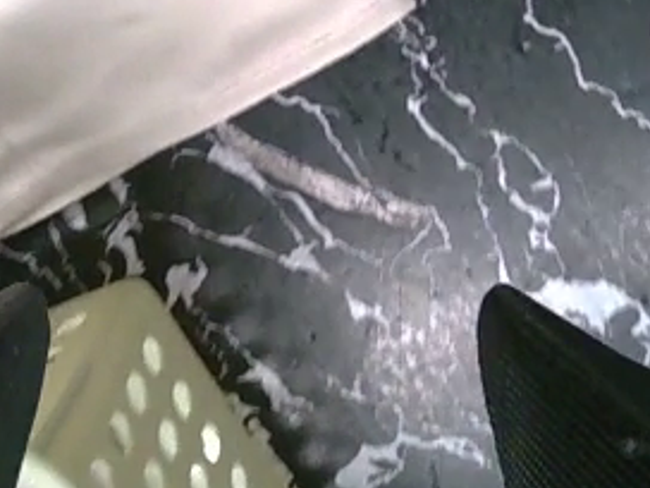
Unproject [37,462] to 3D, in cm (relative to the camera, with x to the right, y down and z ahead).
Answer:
(-5.4, 4.1, 17.5)

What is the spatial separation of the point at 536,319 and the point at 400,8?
0.318 feet

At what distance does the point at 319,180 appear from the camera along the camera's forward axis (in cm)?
23.5

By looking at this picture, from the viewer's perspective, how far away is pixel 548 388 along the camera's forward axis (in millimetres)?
119

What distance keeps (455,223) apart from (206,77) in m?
0.072

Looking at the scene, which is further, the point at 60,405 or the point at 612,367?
the point at 60,405

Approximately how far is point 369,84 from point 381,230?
3.9cm

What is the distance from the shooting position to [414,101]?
0.222 m

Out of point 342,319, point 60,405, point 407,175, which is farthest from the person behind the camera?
point 342,319

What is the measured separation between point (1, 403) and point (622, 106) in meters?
0.154

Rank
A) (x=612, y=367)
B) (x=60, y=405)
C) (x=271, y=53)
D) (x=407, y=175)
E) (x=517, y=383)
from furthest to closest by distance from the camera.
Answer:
(x=407, y=175) > (x=271, y=53) > (x=60, y=405) > (x=517, y=383) > (x=612, y=367)

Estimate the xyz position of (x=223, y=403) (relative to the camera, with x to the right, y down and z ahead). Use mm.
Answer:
(-28, 44, 263)

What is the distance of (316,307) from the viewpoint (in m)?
0.253

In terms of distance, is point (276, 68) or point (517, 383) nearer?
point (517, 383)

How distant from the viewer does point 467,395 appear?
0.261 m

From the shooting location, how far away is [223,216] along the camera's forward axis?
0.799 ft

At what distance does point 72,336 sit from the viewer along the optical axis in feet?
0.699

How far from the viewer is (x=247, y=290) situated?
0.253m

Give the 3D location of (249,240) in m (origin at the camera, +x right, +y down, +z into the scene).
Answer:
(-0.020, -0.001, 0.246)

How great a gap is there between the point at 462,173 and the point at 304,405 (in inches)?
3.31

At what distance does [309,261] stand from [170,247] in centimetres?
3.7

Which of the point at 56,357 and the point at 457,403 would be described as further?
the point at 457,403

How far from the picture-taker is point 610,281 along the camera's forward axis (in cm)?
23.9
